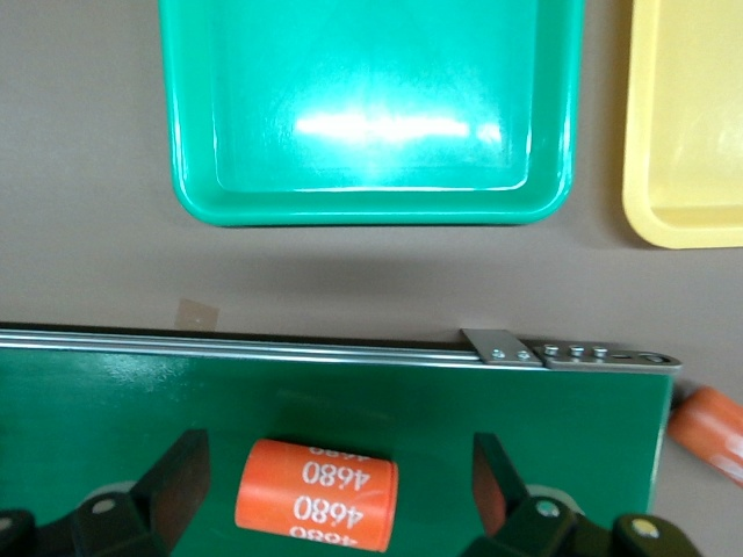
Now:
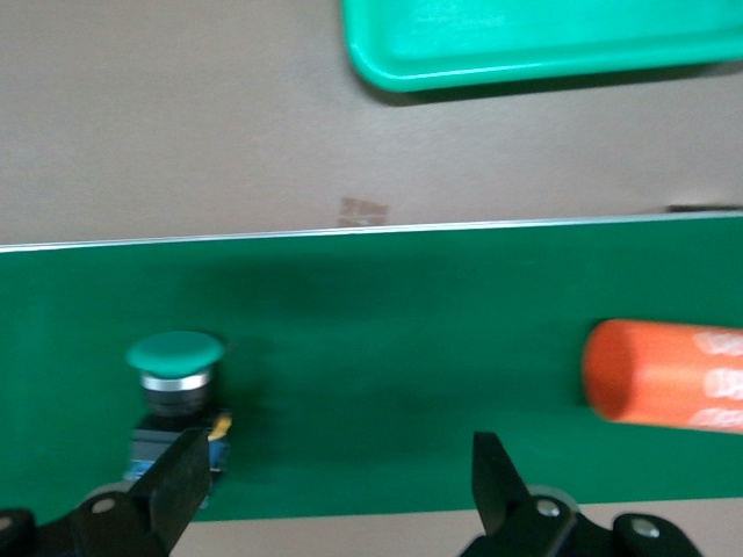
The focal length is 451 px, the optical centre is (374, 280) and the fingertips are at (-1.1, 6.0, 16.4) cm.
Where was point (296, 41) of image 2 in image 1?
[142, 166]
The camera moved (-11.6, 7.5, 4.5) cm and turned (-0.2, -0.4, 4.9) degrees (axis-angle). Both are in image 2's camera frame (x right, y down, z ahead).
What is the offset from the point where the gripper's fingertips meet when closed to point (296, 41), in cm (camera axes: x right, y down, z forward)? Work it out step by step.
Match in image 1: (142, 166)
Lens distortion: small
Without the rotation = (142, 166) rotated by (0.2, 0.4, -4.9) degrees = (137, 185)
Disparity in x = 137 − 296 = -159 px
Pixels from centre = 137 − 374 = -237 px
Depth = (focal length × move right − pixels from centre × move ahead) / disparity = (451 × (-11.6) − (-237) × 4.5) / (-159) = (-5231.6 − (-1066.5)) / (-159) = -4165.1 / (-159) = 26.2 cm
Right of the camera ≈ -4.6 cm
Down from the camera ≈ -14.1 cm
Offset = (right, down, depth) − fingertips = (-4.6, -14.1, 26.2) − (-1.1, 6.0, 16.4) = (-3.5, -20.1, 9.8) cm
Would closing now pinch that exact spot? no
